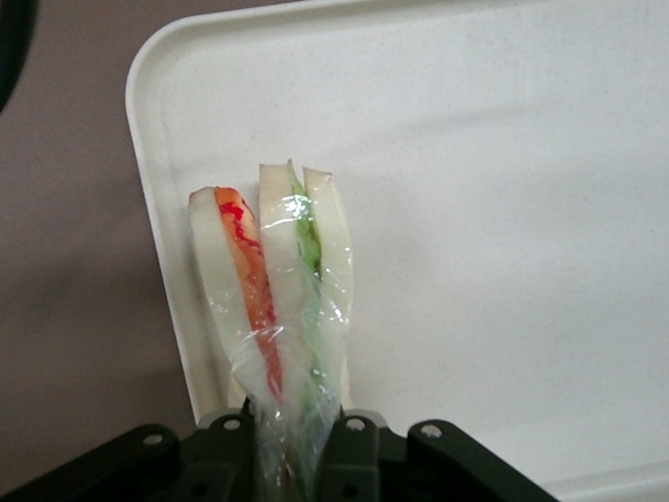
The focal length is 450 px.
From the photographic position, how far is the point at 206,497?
0.278 feet

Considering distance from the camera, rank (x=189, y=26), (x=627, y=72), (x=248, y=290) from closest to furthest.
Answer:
(x=248, y=290) → (x=189, y=26) → (x=627, y=72)

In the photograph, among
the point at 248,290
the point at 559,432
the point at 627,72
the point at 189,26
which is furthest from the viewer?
the point at 559,432

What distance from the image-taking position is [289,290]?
5.41 inches

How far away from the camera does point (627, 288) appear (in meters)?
0.221

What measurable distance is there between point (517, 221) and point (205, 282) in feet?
0.481

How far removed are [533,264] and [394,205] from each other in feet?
0.243

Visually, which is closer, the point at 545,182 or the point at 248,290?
the point at 248,290

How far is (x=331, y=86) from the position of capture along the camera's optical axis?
0.192 m

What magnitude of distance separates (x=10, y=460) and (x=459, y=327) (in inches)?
8.84

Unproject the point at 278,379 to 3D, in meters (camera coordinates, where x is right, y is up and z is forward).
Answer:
(-0.015, -0.036, 0.123)

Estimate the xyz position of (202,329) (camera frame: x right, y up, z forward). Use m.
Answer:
(-0.062, -0.037, 0.207)

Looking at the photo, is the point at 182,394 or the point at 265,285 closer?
the point at 265,285

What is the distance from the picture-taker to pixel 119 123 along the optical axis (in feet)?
0.623

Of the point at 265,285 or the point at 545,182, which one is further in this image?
the point at 545,182

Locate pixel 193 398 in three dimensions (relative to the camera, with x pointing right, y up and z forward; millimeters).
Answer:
(-65, -68, 205)

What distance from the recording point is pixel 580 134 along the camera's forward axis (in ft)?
0.674

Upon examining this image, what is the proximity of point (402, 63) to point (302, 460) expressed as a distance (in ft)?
0.530

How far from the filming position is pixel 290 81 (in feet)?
0.625

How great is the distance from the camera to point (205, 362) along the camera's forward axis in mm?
208

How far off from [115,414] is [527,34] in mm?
259

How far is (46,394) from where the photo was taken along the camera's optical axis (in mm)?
207

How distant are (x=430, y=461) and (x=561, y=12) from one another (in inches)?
7.73
